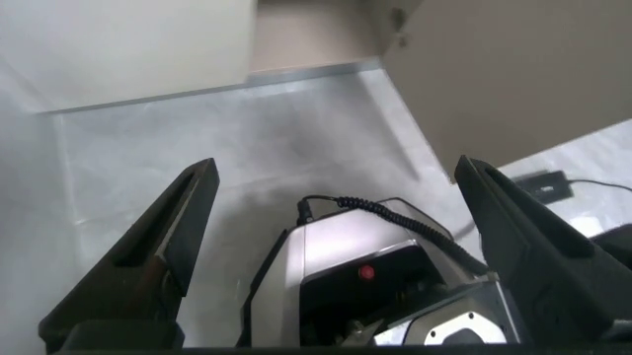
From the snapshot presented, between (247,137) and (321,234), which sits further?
(247,137)

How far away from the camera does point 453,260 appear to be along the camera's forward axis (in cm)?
62.2

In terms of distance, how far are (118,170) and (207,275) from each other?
0.309 m

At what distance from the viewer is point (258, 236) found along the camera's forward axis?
76.1cm

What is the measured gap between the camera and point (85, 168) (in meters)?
0.696

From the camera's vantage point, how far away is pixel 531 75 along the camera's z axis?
1.722ft

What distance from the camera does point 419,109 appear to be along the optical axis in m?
0.788

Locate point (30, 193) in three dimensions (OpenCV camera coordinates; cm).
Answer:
(-48.7, 2.2, 54.8)

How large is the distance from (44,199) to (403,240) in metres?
0.666

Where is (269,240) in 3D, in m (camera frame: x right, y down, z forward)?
(-0.106, 0.140, 0.764)

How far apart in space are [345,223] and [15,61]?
56.9 centimetres

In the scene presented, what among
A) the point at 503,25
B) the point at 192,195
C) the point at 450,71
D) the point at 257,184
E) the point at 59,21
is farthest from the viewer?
the point at 257,184

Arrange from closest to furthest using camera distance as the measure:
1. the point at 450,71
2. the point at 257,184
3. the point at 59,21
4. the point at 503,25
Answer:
the point at 59,21 < the point at 503,25 < the point at 450,71 < the point at 257,184

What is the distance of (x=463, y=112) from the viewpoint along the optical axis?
0.671 metres

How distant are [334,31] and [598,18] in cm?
53.7

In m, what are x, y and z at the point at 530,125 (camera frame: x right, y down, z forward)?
(0.377, -0.097, 0.552)

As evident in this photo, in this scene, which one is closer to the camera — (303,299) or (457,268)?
(303,299)

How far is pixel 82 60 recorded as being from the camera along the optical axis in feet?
1.676

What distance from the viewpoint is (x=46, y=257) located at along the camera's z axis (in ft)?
1.781

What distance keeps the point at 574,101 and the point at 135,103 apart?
0.866m

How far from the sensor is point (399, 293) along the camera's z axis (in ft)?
1.860

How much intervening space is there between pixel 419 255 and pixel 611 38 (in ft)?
1.396
